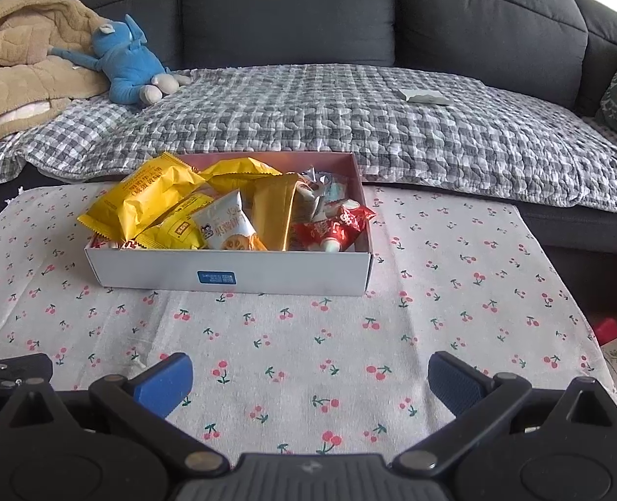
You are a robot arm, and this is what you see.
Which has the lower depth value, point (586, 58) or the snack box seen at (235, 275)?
Closer: the snack box seen at (235, 275)
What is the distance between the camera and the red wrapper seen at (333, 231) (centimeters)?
Looks like 29.8 cm.
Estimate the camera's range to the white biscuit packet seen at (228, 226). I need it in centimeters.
It's roughly 29.5 cm from the lens.
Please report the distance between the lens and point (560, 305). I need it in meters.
Roughly 0.298 m from the viewpoint.
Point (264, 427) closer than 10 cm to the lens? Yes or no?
No.
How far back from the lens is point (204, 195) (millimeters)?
Approximately 356 mm.
